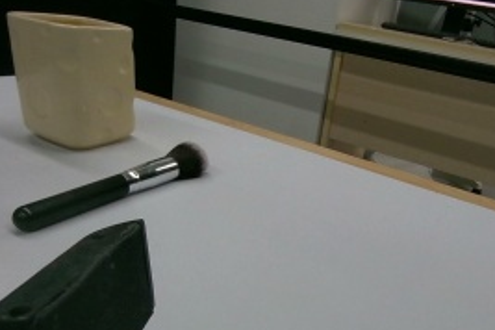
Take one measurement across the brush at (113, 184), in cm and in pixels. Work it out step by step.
True size ≈ 15.5 cm
Edges: (11, 219), (203, 155)
Size in pixels = √((203 − 11)² + (219 − 155)²) = 202 px
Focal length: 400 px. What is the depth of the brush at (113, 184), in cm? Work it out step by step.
Depth = focal length × true size ÷ size in pixels = 400 × 15.5 ÷ 202 = 30.7 cm
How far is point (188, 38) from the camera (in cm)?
169.1
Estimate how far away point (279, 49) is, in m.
1.54
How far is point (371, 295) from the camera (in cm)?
24.9
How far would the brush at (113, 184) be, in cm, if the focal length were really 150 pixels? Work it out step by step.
Depth = focal length × true size ÷ size in pixels = 150 × 15.5 ÷ 202 = 11.5 cm
